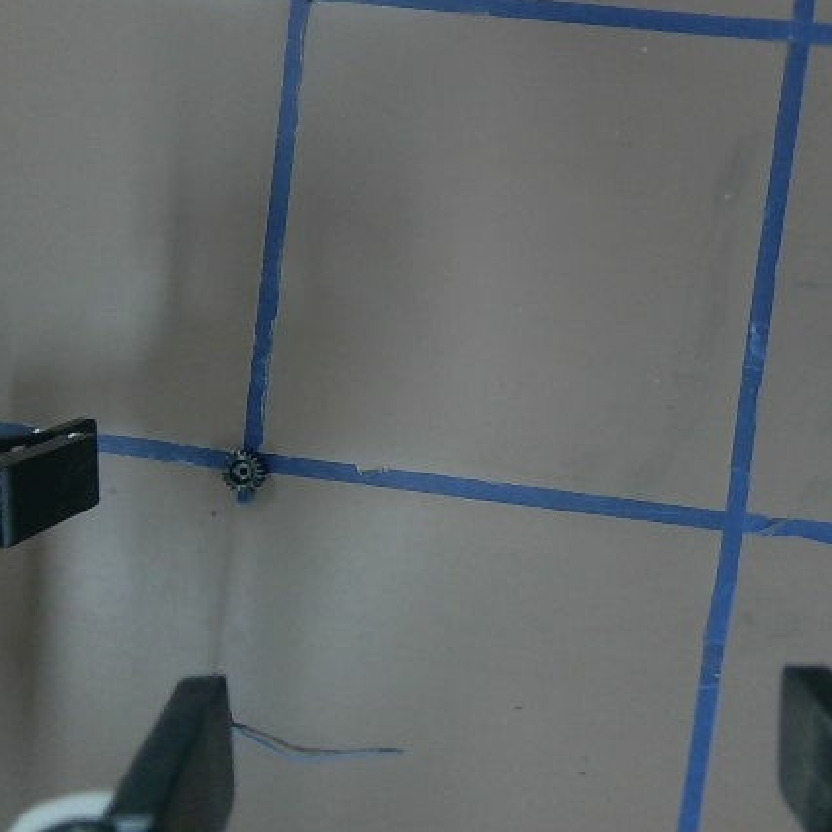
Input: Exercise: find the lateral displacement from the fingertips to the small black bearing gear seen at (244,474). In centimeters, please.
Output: Just about 11 centimeters left.
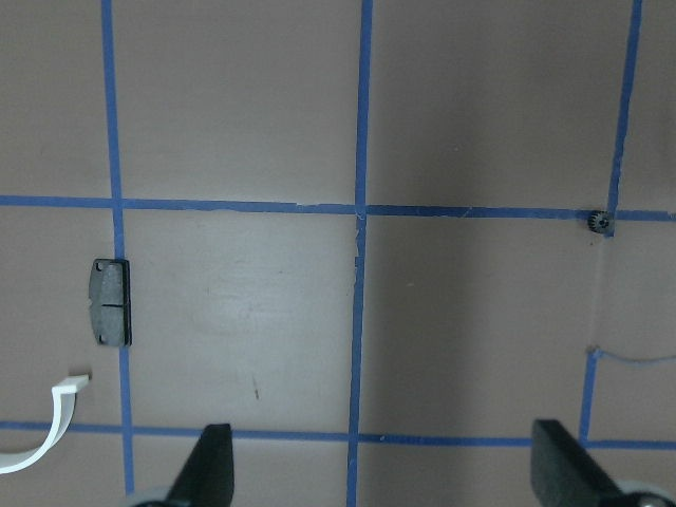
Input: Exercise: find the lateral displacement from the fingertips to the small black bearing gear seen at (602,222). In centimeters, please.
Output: Just about 24 centimeters right.
